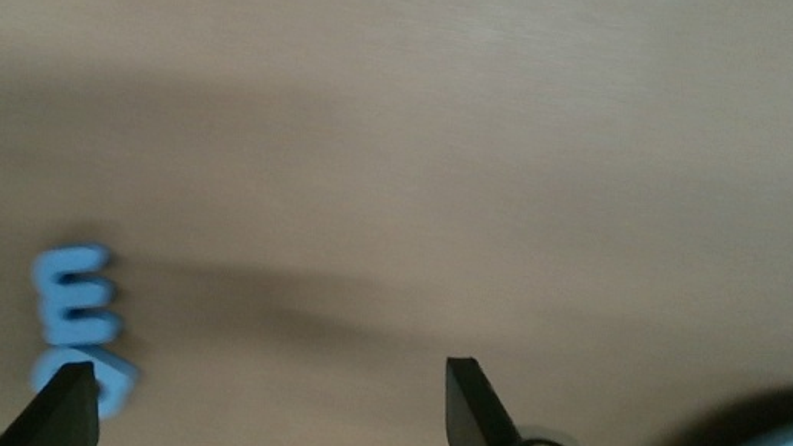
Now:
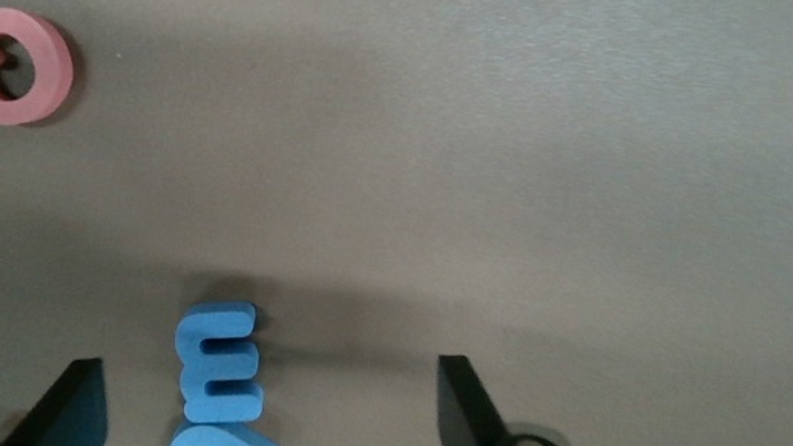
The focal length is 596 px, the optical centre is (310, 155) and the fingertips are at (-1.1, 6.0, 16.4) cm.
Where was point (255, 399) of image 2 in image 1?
[108, 324]
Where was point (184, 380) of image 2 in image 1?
[43, 309]
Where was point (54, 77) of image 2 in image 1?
out of view
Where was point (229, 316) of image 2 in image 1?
[80, 254]
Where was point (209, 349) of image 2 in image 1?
[63, 282]
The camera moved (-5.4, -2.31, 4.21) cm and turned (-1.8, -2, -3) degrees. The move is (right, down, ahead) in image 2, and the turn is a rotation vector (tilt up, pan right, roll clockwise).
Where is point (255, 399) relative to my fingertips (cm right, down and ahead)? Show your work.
Same point in image 1: (108, 324)
Lens distortion: small
Without the rotation = (108, 324) rotated by (1.8, 2, 3) degrees = (125, 292)
Shift in x = 125 - 255 = -130 px
Pixels from centre = 125 - 310 = -185 px
Depth = (focal length * move right - pixels from centre * move ahead) / shift = (596 * (-5.4) - (-185) * 4.21) / (-130) = (-3218.4 - (-778.85)) / (-130) = -2439.55 / (-130) = 18.8 cm
Right of the camera = (x - centre x) * depth / focal length = (255 - 310) * 18.8 / 596 = -1.7 cm
Down from the camera = (y - centre y) * depth / focal length = (399 - 155) * 18.8 / 596 = 7.7 cm
Offset = (right, down, depth) - fingertips = (-1.7, 7.7, 18.8) - (-1.1, 6.0, 16.4) = (-0.6, 1.7, 2.4) cm
If I closed now, would that point be between the fingertips? no
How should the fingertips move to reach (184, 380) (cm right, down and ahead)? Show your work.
Same point in image 1: (43, 309)
Lens distortion: small
Without the rotation = (43, 309) rotated by (1.8, 2, 3) degrees = (62, 274)
Shift in x = 62 - 184 = -122 px
Pixels from centre = 62 - 310 = -248 px
Depth = (focal length * move right - pixels from centre * move ahead) / shift = (596 * (-5.4) - (-248) * 4.21) / (-122) = (-3218.4 - (-1044.08)) / (-122) = -2174.32 / (-122) = 17.8 cm
Right of the camera = (x - centre x) * depth / focal length = (184 - 310) * 17.8 / 596 = -3.8 cm
Down from the camera = (y - centre y) * depth / focal length = (380 - 155) * 17.8 / 596 = 6.7 cm
Offset = (right, down, depth) - fingertips = (-3.8, 6.7, 17.8) - (-1.1, 6.0, 16.4) = (-2.7, 0.7, 1.4) cm
If I closed now, would that point be between the fingertips? maybe
